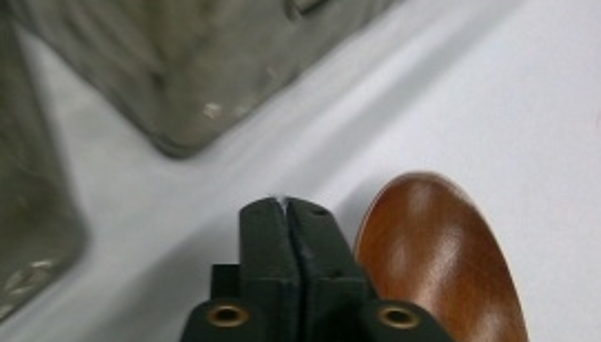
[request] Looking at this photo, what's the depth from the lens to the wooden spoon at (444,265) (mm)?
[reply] 101
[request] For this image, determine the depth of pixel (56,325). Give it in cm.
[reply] 10.6
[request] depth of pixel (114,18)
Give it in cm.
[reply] 10.6
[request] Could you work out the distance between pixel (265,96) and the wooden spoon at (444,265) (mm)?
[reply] 74
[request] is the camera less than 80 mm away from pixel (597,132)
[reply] no
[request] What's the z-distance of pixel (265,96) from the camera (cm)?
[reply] 14.7
